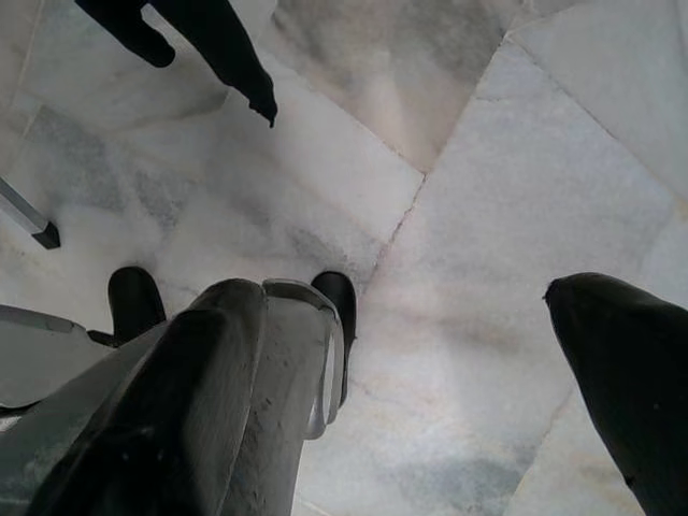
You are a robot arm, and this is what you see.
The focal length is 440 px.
1. distance from camera to pixel (574,485)?
a. 63 cm
b. 31 cm
c. 15 cm
d. 129 cm
a
2. Range to pixel (298,131)?
a. 62 cm
b. 131 cm
a
3. What depth does the camera see pixel (315,48) at?
a. 32 cm
b. 62 cm
b
4. What's the camera depth reading for pixel (520,304)?
a. 233 cm
b. 32 cm
c. 62 cm
d. 120 cm
c
5. Let me know the depth of pixel (458,447).
a. 63 cm
b. 16 cm
c. 32 cm
d. 125 cm
a
6. I'm wondering how far pixel (520,304) is from pixel (458,447).
a. 42 cm
b. 23 cm
c. 79 cm
d. 146 cm
b
